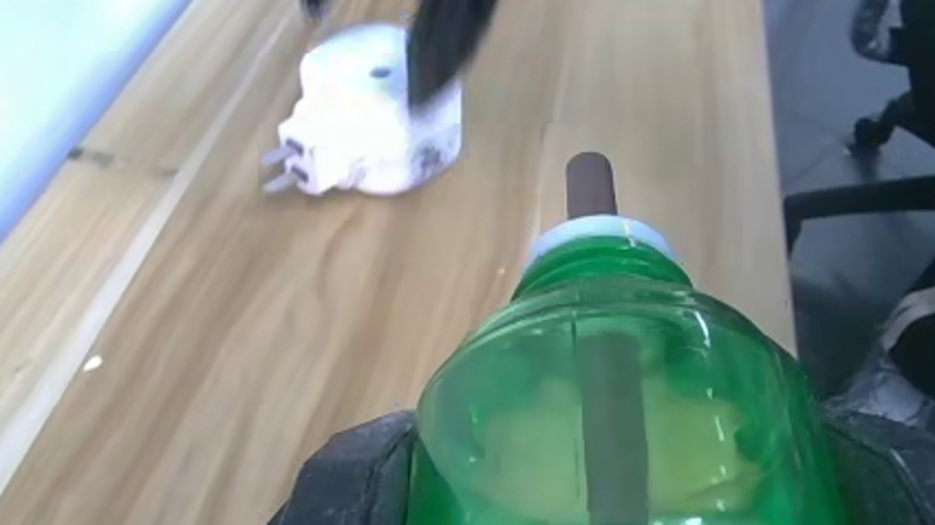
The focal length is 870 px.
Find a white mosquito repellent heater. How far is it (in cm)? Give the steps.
Location: (351, 137)
Edges: (363, 25), (363, 193)
Span in the image = 193 - 25 = 168 px
Actual span ≈ 6.5 cm
Distance from the camera = focal length * actual span / span in the image = 870 * 6.5 / 168 = 33.7 cm
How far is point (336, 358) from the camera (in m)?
0.300
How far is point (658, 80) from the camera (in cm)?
42.7
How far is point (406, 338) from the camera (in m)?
0.308
